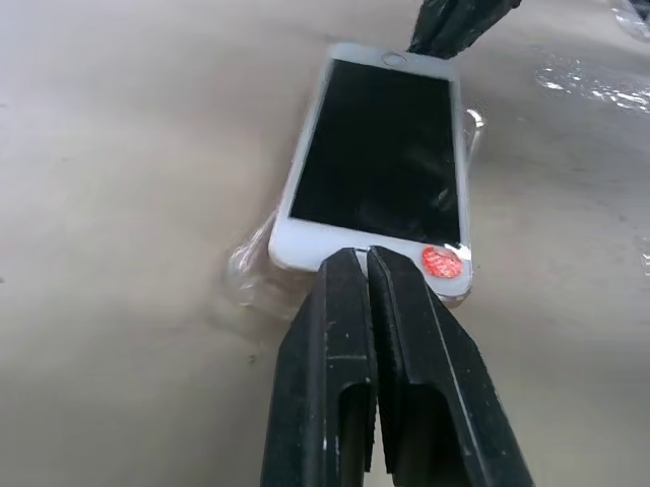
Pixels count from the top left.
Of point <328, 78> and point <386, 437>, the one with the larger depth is point <328, 78>.
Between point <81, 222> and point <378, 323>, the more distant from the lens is point <81, 222>.
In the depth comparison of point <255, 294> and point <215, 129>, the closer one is point <255, 294>.
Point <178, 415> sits 87 mm from the camera.
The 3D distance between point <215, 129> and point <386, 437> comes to 119 mm.
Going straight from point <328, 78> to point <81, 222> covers 100 mm.
